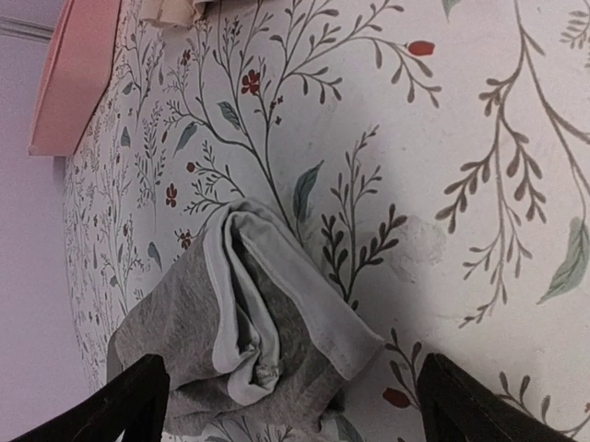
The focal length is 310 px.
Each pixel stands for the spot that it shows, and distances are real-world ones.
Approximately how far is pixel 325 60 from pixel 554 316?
132mm

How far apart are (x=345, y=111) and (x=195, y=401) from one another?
155 millimetres

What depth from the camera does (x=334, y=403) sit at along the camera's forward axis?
0.391ft

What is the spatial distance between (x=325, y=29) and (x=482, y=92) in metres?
0.077

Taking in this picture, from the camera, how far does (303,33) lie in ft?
0.443

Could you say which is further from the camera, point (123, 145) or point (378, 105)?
point (123, 145)

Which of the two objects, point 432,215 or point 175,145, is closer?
point 432,215

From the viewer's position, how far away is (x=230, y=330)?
0.394 feet

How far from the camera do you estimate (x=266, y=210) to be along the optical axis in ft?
0.471

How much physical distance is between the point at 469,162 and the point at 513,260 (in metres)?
0.034

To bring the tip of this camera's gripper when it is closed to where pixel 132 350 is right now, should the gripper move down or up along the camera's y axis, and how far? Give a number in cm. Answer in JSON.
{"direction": "down", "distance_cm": 4.4}

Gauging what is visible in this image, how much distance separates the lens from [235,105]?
164 mm

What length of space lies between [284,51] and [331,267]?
0.350 feet

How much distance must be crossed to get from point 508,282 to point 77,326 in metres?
0.576

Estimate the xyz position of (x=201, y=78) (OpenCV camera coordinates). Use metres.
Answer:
(-0.060, -0.092, 0.189)

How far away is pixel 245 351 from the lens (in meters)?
0.119

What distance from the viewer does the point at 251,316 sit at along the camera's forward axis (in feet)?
0.414

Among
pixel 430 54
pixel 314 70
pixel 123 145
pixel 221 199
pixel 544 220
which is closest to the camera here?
pixel 544 220

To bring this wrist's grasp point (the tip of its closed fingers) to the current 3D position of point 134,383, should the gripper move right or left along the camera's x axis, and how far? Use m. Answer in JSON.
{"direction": "left", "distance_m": 0.045}

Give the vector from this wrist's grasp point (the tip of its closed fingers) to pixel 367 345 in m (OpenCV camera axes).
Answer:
(0.025, -0.009, 0.004)

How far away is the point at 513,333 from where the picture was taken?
7.9 centimetres

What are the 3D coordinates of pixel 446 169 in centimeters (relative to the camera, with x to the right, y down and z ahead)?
(5.1, -1.6, 9.5)

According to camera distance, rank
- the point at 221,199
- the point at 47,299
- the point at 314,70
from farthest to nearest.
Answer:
the point at 47,299 → the point at 221,199 → the point at 314,70

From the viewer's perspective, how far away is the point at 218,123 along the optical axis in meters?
0.173

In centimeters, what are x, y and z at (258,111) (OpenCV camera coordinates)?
(-1.7, -5.3, 15.2)

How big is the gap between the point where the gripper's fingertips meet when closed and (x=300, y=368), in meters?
0.015

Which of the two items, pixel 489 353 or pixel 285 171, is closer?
pixel 489 353
